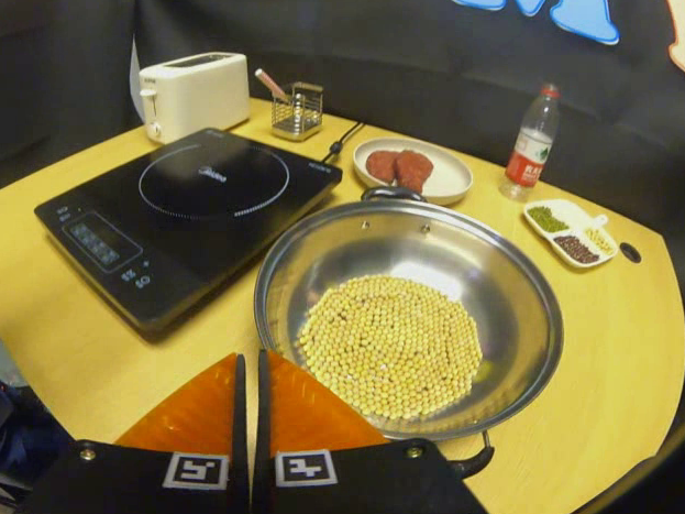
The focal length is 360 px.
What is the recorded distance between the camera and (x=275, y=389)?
0.117m

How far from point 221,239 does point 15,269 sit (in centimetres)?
25.7

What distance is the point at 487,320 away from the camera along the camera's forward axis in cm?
33.8

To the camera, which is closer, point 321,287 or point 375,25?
point 321,287

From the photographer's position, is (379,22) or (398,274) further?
(379,22)

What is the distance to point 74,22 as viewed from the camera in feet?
1.968

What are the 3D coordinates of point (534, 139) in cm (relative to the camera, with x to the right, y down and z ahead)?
(33.4, -19.7, 49.4)

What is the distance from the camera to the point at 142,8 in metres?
0.641

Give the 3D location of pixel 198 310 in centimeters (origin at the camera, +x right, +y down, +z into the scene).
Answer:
(-13.2, 6.1, 30.8)

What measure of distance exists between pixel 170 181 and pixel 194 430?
0.377 metres

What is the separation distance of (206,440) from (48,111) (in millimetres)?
1166

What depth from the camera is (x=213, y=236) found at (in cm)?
32.5

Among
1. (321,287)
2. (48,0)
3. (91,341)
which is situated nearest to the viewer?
(91,341)

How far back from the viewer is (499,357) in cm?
29.9

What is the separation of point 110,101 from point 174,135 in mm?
661

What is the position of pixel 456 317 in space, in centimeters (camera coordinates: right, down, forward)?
(12.0, 7.1, 34.7)

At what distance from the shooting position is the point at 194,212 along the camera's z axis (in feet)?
1.132

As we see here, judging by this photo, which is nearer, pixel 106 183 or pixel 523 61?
pixel 106 183

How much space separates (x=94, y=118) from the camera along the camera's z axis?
861 millimetres

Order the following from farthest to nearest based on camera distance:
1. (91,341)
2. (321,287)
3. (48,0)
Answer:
(48,0)
(321,287)
(91,341)

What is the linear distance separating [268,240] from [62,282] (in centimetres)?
23.1

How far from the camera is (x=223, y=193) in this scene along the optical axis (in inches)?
15.06
